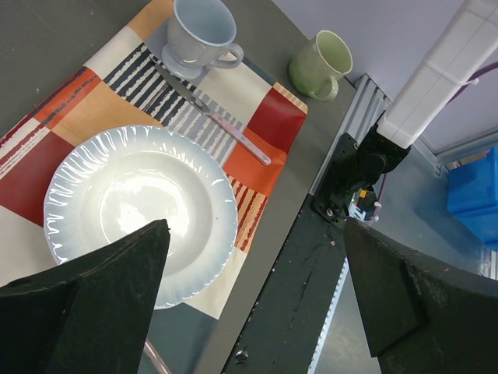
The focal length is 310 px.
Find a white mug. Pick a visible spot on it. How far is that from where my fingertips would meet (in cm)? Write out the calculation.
Where the fingertips would meet: at (254, 226), depth ≈ 14.9 cm
White mug: at (201, 27), depth ≈ 42.5 cm
Forward = object depth - fingertip depth = 42.5 - 14.9 = 27.6 cm
Right of the fingertips ≈ -7.4 cm
Down from the fingertips ≈ -24.4 cm
Total distance = √(forward² + right² + down²) = √(27.6² + (-7.4)² + (-24.4)²) = 37.6 cm
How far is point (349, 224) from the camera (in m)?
0.140
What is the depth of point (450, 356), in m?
0.068
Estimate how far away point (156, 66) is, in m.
0.436
